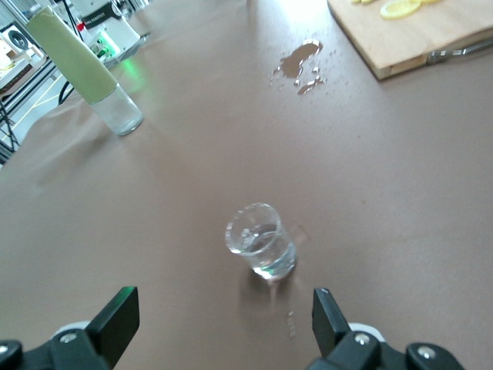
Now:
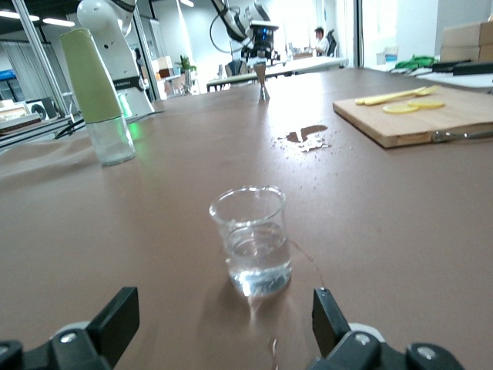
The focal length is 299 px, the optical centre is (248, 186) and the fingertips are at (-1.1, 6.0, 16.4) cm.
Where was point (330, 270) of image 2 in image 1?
[328, 249]
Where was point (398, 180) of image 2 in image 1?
[388, 131]
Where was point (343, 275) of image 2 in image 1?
[340, 255]
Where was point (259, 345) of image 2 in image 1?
[279, 318]
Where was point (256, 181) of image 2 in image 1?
[259, 145]
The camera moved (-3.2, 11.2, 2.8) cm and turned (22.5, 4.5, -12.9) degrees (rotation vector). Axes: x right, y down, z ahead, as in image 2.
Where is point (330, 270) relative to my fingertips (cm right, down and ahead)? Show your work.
Match in image 1: (328, 249)
Lens distortion: small
With the camera's turn undone = (328, 249) rotated by (-22.5, -4.5, 12.9) degrees = (283, 405)
Parallax in y = 405 - 270 = 135 px
Pixels from centre = 405 - 186 = 219 px
Depth = (focal length * move down - pixels from centre * move ahead) / parallax = (299 * 11.2 - 219 * 2.8) / 135 = (3348.8 - 613.2) / 135 = 2735.6 / 135 = 20.3 cm
Right of the camera = (x - centre x) * depth / focal length = (330 - 248) * 20.3 / 299 = 5.6 cm
Down from the camera = (y - centre y) * depth / focal length = (270 - 186) * 20.3 / 299 = 5.7 cm
From the fingertips = (right, down, depth) - fingertips = (5.6, 5.7, 20.3) - (-1.1, 6.0, 16.4) = (6.7, -0.3, 3.9) cm
Between the fingers? no
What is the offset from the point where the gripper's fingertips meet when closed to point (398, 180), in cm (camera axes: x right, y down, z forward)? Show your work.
Match in image 1: (388, 131)
Lens distortion: small
With the camera's turn undone = (388, 131) rotated by (-22.5, -4.5, 12.9) degrees = (359, 279)
Parallax in y = 279 - 180 = 99 px
Pixels from centre = 279 - 186 = 93 px
Depth = (focal length * move down - pixels from centre * move ahead) / parallax = (299 * 11.2 - 93 * 2.8) / 99 = (3348.8 - 260.4) / 99 = 3088.4 / 99 = 31.2 cm
Right of the camera ~ 15.8 cm
Down from the camera ~ -0.6 cm
From the fingertips = (right, down, depth) - fingertips = (15.8, -0.6, 31.2) - (-1.1, 6.0, 16.4) = (16.9, -6.6, 14.8) cm
Between the fingers? no
